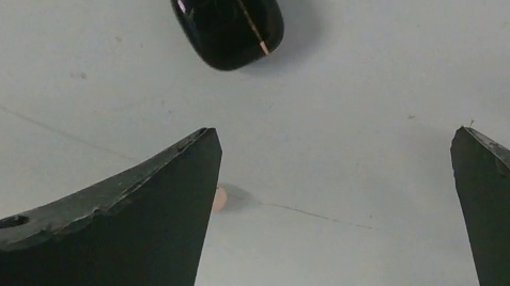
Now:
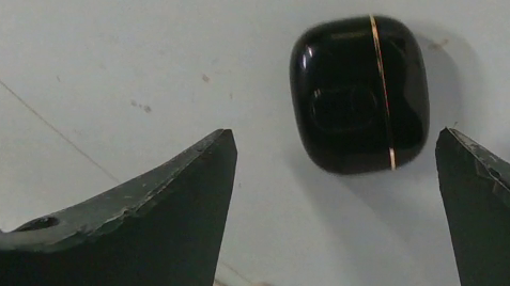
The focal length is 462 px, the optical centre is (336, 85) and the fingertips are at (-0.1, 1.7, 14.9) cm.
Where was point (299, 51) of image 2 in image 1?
out of view
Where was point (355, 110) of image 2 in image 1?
[222, 12]
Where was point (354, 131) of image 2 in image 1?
[226, 27]
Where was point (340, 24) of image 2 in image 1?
out of view
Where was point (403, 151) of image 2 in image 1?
[269, 40]
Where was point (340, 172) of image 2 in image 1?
[234, 68]
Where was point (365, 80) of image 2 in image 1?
out of view
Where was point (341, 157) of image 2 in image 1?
[231, 59]
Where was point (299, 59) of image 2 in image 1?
out of view
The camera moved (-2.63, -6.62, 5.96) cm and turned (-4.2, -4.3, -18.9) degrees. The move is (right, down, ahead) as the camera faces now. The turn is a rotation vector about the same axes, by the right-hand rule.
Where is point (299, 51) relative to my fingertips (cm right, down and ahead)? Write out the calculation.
In image 1: out of view, so can't triangulate
Depth by eye ~ 14.7 cm
Right of the camera = (x - centre x) * depth / focal length = (299 - 336) * 14.7 / 462 = -1.2 cm
Down from the camera = (y - centre y) * depth / focal length = (51 - 85) * 14.7 / 462 = -1.1 cm
Offset = (right, down, depth) - fingertips = (-1.2, -1.1, 14.7) - (-0.1, 1.7, 14.9) = (-1.1, -2.8, -0.2) cm
Would the fingertips close on that exact spot? no
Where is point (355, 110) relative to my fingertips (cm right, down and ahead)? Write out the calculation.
In image 1: (222, 12)
Lens distortion: small
With the camera's turn undone = (222, 12) rotated by (4.2, 4.3, 18.9) degrees = (291, -49)
Disparity in y = -49 - 110 = -159 px
Pixels from centre = -49 - 85 = -134 px
Depth = (focal length * move down - pixels from centre * move ahead) / disparity = (462 * (-6.62) - (-134) * 5.96) / (-159) = (-3058.44 - (-798.64)) / (-159) = -2259.8 / (-159) = 14.2 cm
Right of the camera = (x - centre x) * depth / focal length = (355 - 336) * 14.2 / 462 = 0.6 cm
Down from the camera = (y - centre y) * depth / focal length = (110 - 85) * 14.2 / 462 = 0.8 cm
Offset = (right, down, depth) - fingertips = (0.6, 0.8, 14.2) - (-0.1, 1.7, 14.9) = (0.7, -0.9, -0.7) cm
Would the fingertips close on that exact spot? maybe
